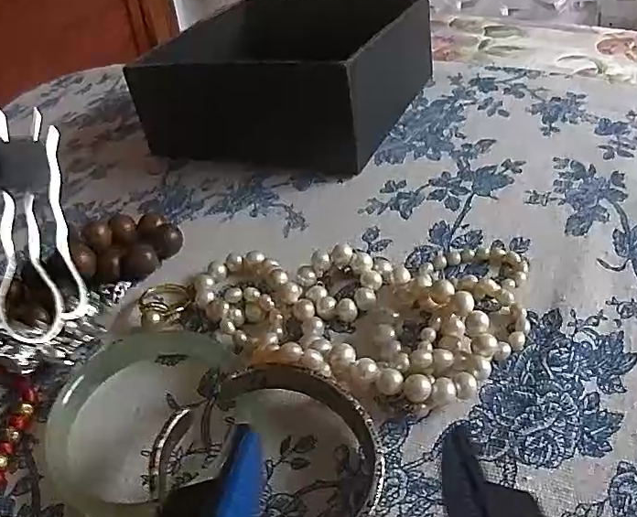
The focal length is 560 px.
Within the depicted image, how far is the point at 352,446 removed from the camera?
154mm

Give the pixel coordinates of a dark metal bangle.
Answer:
(354, 446)

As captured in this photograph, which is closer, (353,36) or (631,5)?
(353,36)

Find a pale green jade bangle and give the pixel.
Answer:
[79, 418]

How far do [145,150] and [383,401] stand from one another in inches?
8.99

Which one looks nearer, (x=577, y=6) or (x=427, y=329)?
(x=427, y=329)

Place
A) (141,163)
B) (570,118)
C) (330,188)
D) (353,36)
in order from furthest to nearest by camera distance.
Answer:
(353,36), (141,163), (570,118), (330,188)

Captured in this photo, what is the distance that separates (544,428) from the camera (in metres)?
0.15

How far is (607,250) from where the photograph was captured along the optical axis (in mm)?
200

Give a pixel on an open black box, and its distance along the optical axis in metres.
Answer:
(282,89), 0.243 metres

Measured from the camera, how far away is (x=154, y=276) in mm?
228

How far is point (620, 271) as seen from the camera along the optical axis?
0.19 m

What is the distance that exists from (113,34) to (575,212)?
1.36 m

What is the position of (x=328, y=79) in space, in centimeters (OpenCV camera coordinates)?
(0.3, -7.6, 23.2)

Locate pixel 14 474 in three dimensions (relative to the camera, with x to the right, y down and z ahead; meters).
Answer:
(-0.104, 0.070, 0.160)

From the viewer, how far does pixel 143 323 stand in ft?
0.66

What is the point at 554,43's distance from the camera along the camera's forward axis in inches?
45.53

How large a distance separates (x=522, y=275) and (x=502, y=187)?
0.208 feet

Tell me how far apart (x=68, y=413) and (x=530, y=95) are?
0.961ft

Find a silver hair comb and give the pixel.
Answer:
[24,254]

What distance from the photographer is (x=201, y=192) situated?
0.27 m
